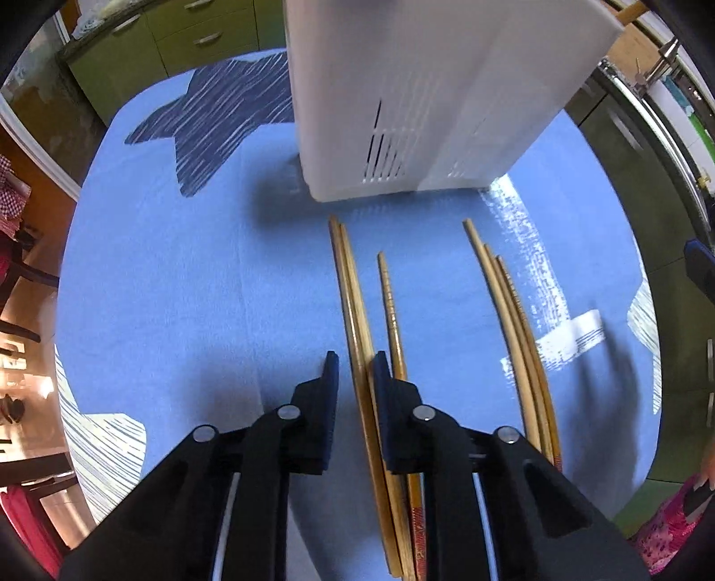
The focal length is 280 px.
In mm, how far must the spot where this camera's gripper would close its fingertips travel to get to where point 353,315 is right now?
26

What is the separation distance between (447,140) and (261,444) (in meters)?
0.147

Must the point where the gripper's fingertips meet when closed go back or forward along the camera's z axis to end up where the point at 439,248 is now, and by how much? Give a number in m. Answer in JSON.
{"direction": "forward", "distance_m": 0.028}

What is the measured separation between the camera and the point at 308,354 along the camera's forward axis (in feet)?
0.448

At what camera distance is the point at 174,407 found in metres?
0.121

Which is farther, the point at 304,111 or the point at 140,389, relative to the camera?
the point at 140,389

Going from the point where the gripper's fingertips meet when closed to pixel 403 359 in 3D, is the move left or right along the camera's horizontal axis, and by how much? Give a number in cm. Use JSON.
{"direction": "right", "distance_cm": 2.6}

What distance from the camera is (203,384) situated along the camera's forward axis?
12.7cm

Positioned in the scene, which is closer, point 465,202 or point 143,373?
point 143,373

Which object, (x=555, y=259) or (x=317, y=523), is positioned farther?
(x=555, y=259)

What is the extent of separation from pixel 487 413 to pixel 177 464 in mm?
153

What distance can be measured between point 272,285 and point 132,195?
0.147 meters

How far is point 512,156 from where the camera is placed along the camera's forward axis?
13.4 centimetres

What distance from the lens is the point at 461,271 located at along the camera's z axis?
6.14 inches

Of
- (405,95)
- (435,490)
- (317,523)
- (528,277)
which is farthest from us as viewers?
(528,277)

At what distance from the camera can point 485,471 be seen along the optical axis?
0.062 metres

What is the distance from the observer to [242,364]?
0.432ft

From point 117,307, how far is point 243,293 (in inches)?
3.78

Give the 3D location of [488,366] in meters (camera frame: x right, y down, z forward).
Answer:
(0.078, 0.042, 0.143)

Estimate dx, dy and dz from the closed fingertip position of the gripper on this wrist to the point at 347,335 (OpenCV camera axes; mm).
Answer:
(-3, -13, 10)

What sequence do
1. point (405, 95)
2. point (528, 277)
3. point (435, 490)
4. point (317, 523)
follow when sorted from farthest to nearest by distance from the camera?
point (528, 277) > point (317, 523) > point (405, 95) > point (435, 490)

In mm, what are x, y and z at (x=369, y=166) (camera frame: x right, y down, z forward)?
(8, -64, 129)

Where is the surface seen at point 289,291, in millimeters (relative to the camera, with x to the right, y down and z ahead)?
(-34, -1, 144)

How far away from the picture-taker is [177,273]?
0.140 meters

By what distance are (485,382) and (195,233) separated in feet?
0.639

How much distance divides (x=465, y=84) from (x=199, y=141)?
0.190 metres

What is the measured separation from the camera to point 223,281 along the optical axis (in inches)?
5.57
